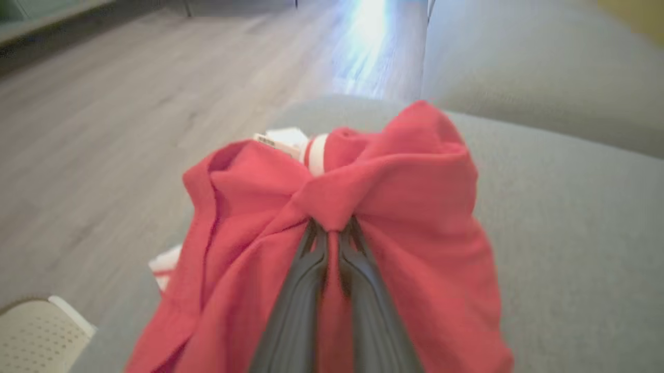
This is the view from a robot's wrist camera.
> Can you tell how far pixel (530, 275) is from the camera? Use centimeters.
I'd say 15.9 centimeters.
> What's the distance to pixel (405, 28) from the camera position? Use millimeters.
I'd say 1620 millimeters.
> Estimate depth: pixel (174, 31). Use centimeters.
Depth: 142.2 centimeters.
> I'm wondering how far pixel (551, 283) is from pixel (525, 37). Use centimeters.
That's roughly 58.9 centimeters.
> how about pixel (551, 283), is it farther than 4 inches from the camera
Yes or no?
Yes
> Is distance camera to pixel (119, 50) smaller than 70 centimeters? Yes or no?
No
